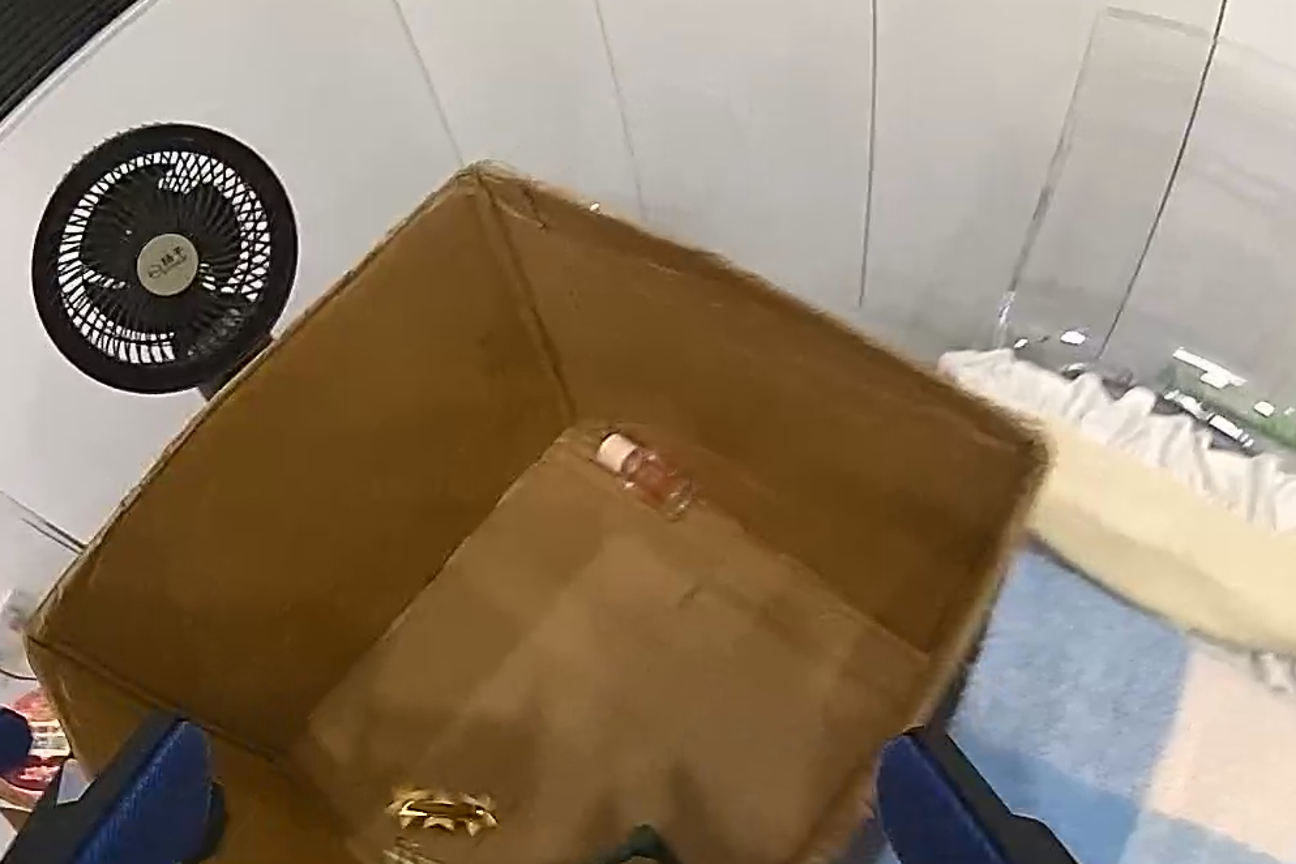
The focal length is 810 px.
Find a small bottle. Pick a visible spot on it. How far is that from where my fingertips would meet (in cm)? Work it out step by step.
Where the fingertips would meet: at (547, 716), depth ≈ 12.9 cm
Small bottle: at (620, 456), depth ≈ 45.7 cm
Ahead = object depth - fingertip depth = 45.7 - 12.9 = 32.8 cm
Right of the fingertips ≈ 4.4 cm
Down from the fingertips ≈ -5.9 cm
Total distance = √(ahead² + right² + down²) = √(32.8² + 4.4² + (-5.9)²) = 33.6 cm
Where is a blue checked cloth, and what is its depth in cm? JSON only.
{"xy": [1164, 768], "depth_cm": 31.4}
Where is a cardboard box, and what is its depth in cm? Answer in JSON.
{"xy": [389, 573], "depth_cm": 44.1}
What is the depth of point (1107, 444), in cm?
68.0
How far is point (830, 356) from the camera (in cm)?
27.1
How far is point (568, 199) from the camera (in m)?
0.309
